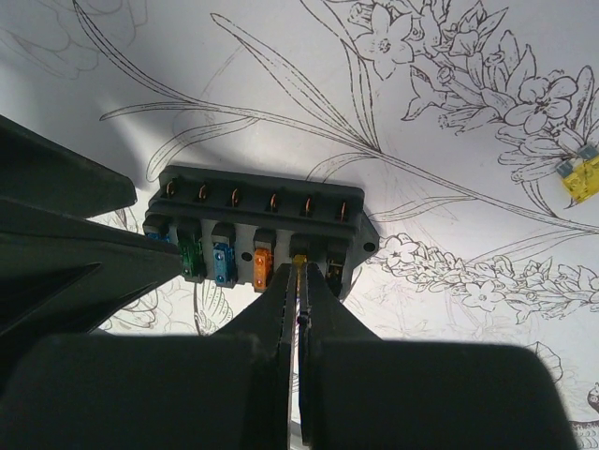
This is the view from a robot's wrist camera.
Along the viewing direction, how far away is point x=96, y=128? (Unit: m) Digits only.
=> 0.168
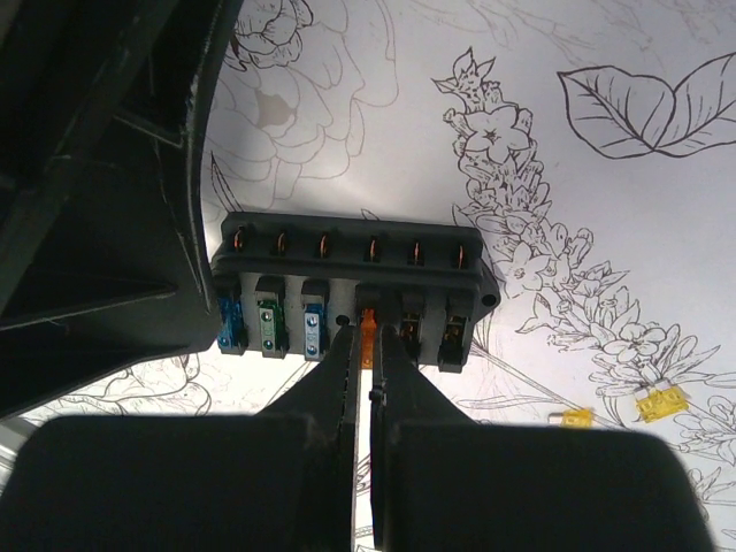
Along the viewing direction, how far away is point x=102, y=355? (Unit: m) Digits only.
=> 0.111
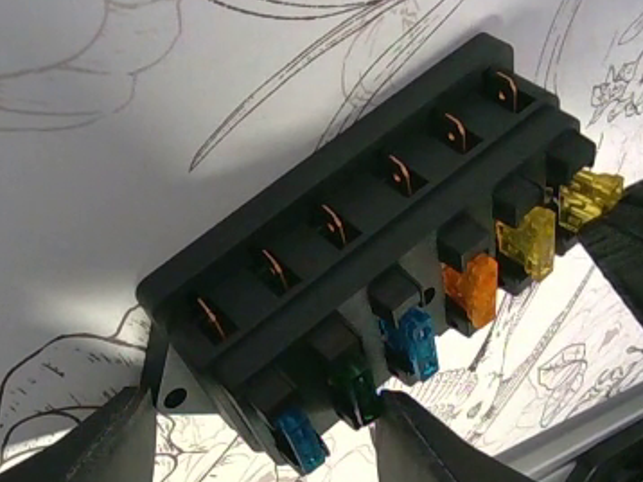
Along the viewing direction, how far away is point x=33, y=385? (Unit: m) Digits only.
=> 0.127
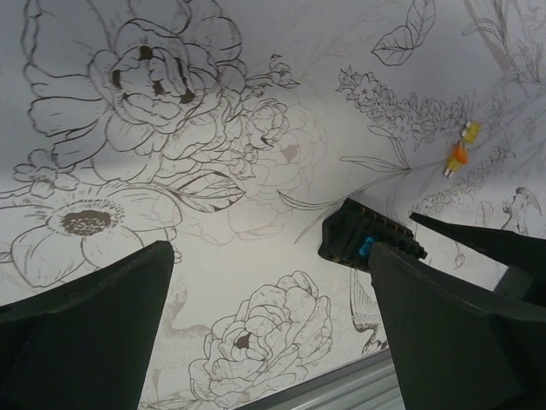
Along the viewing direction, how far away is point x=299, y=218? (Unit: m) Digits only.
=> 0.255
